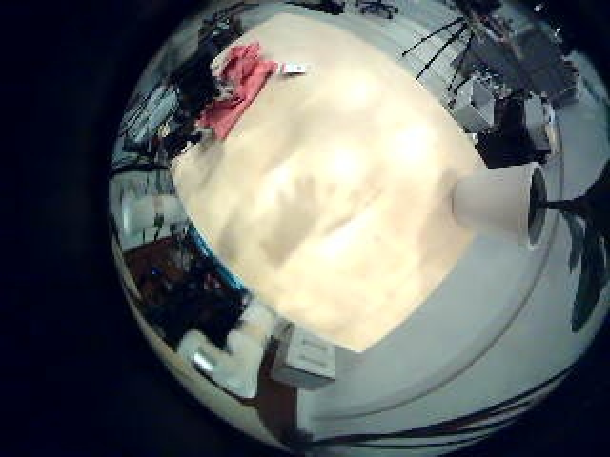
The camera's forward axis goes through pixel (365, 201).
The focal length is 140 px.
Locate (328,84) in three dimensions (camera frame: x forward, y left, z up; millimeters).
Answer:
(294, 96, 298)

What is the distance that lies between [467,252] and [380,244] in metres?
0.746

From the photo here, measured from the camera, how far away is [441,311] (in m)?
0.617

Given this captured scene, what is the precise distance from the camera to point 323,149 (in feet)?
0.989

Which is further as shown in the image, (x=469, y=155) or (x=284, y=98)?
(x=469, y=155)

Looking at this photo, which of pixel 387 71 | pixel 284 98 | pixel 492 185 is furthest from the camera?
pixel 387 71

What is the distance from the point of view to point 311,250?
0.306 m

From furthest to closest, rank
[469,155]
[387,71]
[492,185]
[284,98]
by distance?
[469,155]
[387,71]
[284,98]
[492,185]

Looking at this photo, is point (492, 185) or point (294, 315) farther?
point (294, 315)

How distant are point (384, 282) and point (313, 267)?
0.599ft

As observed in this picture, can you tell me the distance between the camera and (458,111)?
2.938 ft

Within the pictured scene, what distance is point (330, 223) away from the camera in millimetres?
312

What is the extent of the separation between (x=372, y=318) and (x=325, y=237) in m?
0.285

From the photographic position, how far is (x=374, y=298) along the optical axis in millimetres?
337

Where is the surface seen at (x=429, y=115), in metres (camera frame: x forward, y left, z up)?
(0.344, -0.179, 0.243)

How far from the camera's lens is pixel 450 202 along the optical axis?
0.363 metres

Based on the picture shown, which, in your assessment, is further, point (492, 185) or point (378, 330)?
point (378, 330)

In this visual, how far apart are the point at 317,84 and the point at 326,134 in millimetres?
150

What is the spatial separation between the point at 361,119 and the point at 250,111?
0.292 meters

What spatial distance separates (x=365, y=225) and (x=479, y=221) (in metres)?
0.269

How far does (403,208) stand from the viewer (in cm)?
33.9

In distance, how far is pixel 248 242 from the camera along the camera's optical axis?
27.8 cm

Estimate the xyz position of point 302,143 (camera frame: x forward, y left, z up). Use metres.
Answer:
(0.293, 0.145, 0.130)
